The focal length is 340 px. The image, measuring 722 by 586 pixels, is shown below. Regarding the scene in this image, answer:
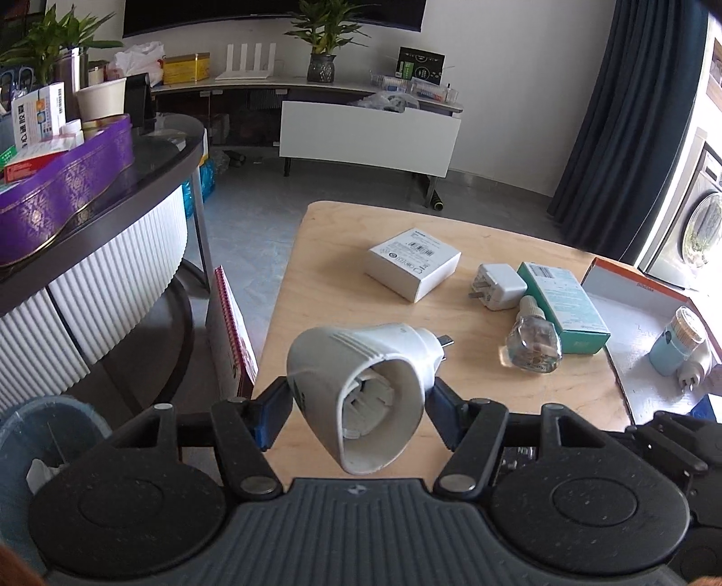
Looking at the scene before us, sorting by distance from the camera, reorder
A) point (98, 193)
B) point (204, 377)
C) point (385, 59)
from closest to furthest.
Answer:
point (98, 193)
point (204, 377)
point (385, 59)

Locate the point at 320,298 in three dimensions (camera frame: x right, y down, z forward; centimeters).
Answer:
(-3.2, -0.8, 27.0)

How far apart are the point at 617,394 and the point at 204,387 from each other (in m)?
0.641

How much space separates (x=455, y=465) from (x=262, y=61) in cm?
153.9

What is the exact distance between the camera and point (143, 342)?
613 millimetres

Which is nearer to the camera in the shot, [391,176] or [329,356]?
[329,356]

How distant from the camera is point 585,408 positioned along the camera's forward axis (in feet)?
0.719

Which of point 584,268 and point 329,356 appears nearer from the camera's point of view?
point 329,356

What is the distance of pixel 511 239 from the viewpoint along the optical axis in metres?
0.406

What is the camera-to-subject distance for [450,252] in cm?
30.4

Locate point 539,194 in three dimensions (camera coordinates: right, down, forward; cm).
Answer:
(96.8, -61.2, 155.8)

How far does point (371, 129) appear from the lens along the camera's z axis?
98.2cm

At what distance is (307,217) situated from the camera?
1.197 ft

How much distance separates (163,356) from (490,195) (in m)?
1.560

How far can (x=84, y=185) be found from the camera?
0.707 feet

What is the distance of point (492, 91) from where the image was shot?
47.76 inches

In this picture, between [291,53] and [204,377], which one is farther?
[291,53]

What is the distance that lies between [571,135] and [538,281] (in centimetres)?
159.2

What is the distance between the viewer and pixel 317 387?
0.110 meters

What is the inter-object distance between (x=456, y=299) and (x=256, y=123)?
1.310m

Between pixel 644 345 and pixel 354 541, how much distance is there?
40.8 centimetres

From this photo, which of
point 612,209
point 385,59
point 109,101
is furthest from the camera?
point 385,59

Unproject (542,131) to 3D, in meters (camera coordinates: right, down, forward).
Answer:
(0.894, -0.866, 1.314)
